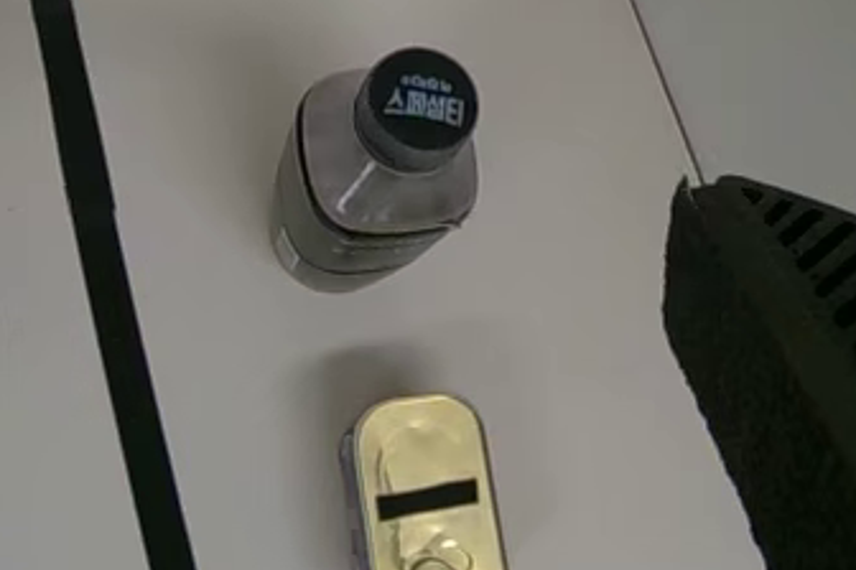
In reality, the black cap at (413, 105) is 0.04 m wide.
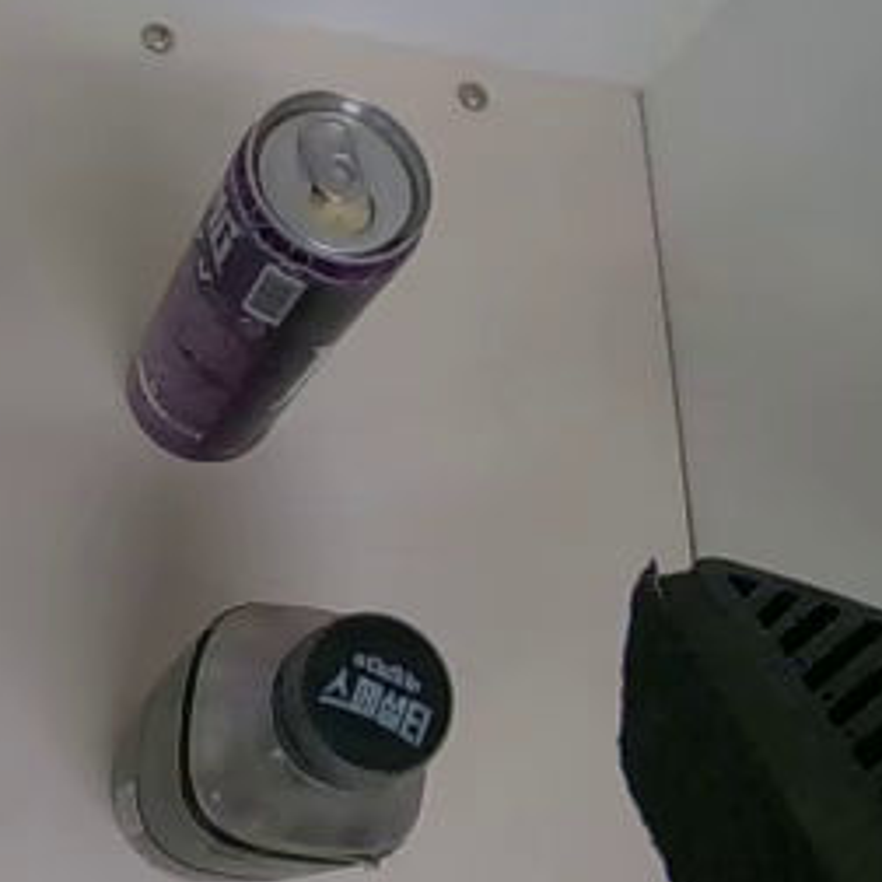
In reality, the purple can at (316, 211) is 0.05 m wide.
